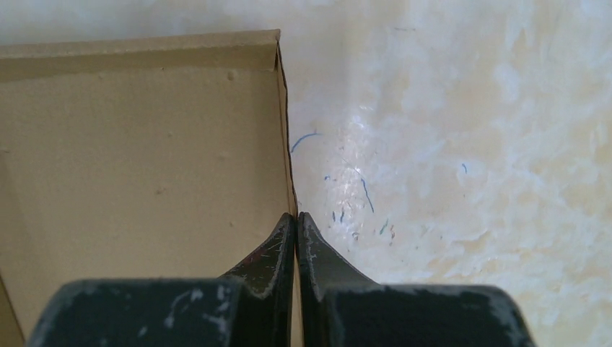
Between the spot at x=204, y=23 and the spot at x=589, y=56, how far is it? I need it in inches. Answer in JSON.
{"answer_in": 9.1}
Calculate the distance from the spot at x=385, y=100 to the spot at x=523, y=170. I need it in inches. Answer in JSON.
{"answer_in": 4.3}
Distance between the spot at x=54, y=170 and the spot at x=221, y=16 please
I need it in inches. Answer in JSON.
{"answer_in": 4.9}
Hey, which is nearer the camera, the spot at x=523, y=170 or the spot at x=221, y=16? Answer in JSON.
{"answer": "spot at x=221, y=16"}
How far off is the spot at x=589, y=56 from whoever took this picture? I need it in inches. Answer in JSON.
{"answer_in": 7.5}
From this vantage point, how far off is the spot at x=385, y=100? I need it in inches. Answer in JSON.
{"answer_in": 7.3}
